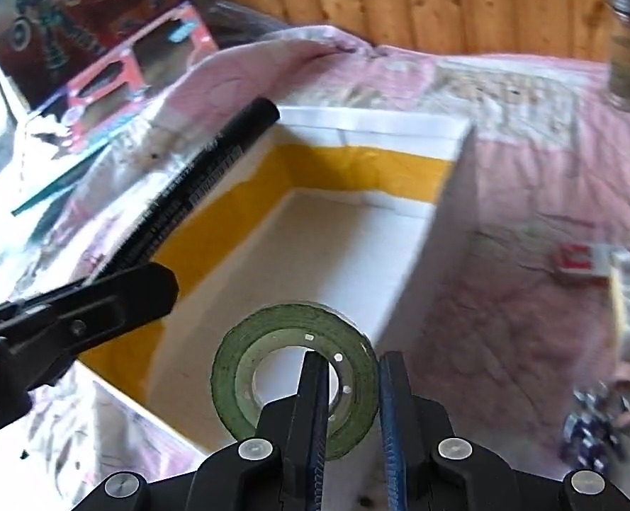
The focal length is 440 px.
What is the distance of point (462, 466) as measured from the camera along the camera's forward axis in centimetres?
7.2

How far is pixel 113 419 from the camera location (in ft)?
1.172

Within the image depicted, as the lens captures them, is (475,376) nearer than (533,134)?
Yes

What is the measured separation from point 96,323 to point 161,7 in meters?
0.906

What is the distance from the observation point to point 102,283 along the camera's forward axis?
124 mm

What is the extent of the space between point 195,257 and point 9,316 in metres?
0.265

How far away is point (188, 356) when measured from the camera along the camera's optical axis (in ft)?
1.298

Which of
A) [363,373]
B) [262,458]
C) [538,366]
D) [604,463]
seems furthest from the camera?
[538,366]

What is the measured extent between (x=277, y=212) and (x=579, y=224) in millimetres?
324

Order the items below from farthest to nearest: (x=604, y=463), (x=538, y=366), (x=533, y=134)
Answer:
(x=533, y=134)
(x=538, y=366)
(x=604, y=463)

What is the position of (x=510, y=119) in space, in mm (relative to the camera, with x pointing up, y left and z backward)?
(177, -252, -509)

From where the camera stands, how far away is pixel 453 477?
0.071 meters

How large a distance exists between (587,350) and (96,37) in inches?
39.69

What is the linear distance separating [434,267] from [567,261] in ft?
0.458

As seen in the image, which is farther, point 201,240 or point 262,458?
point 201,240

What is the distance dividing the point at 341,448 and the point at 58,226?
2.173 feet

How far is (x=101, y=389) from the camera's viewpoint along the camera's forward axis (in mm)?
375

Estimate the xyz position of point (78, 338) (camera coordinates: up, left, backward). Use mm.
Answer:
(-24, 70, -113)

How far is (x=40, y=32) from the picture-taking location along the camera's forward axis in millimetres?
722

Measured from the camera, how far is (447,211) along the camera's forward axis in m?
0.295

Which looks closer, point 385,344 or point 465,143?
point 385,344

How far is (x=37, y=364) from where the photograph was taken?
3.62 inches

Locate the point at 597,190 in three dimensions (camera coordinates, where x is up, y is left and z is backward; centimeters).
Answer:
(7.0, -29.7, -38.9)
